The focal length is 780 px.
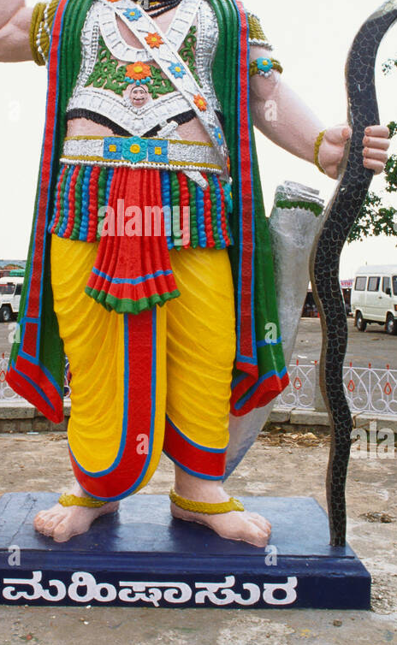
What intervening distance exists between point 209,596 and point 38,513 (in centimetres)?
83

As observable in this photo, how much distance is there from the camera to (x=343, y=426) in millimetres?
3339

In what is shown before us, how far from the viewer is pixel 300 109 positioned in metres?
3.44

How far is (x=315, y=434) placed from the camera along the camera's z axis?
670 centimetres

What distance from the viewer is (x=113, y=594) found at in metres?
3.07

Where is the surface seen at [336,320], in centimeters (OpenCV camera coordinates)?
(57, -1, 331)

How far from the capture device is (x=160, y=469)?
18.3ft

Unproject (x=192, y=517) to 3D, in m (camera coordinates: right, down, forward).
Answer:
(-0.03, 0.84, 3.47)

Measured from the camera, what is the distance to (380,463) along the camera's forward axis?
5752 mm

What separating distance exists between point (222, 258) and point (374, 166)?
73 cm

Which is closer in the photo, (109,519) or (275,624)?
(275,624)

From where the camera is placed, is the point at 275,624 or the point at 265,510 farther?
the point at 265,510

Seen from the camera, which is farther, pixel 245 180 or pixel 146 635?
pixel 245 180

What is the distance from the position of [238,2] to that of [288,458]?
348 cm

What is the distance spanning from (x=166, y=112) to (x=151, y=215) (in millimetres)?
443

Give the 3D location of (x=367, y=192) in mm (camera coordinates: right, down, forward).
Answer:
(708, -551, 3300)

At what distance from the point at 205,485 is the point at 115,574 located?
56 centimetres

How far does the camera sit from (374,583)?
3433mm

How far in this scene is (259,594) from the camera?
311cm

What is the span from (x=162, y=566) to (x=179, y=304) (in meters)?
1.02

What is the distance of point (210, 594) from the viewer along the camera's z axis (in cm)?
311
